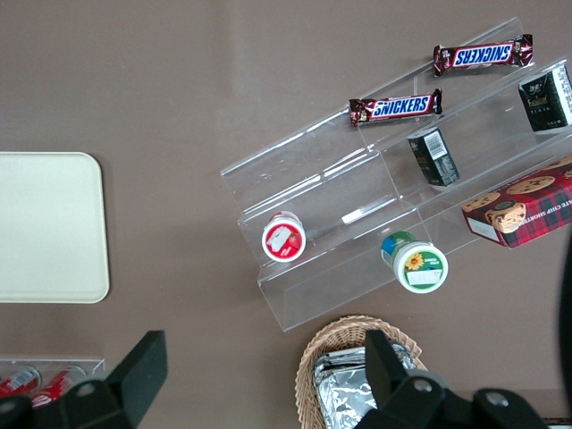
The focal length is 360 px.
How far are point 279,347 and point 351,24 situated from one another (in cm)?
53.6

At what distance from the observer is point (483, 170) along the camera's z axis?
21.49 inches

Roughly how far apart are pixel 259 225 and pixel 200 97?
220 mm

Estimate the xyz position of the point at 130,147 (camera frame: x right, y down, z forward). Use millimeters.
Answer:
(-257, -103, 567)

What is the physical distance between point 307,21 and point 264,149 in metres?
0.201

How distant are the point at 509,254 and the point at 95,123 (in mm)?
696

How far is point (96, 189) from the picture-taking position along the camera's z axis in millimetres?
579

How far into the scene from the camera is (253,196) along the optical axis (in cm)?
57.2

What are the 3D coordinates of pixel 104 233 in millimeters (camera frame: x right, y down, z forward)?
(-311, 36, 591)

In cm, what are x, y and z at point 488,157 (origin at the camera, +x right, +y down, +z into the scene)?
(30.5, -8.4, 55.3)

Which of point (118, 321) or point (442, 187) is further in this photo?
point (118, 321)

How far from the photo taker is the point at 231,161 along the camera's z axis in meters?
0.566

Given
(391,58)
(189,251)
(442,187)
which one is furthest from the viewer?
(189,251)

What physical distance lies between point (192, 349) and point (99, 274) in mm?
203

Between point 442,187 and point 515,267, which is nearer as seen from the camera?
point 442,187

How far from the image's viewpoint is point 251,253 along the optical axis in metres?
0.596

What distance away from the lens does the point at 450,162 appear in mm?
447

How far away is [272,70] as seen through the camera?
54.5cm

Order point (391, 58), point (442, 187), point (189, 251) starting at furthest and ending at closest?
point (189, 251) > point (391, 58) > point (442, 187)

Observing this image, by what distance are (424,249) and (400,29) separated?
368mm

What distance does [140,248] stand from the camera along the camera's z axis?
0.595m

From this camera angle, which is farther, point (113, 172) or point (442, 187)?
point (113, 172)

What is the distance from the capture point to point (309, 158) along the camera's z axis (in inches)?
22.05
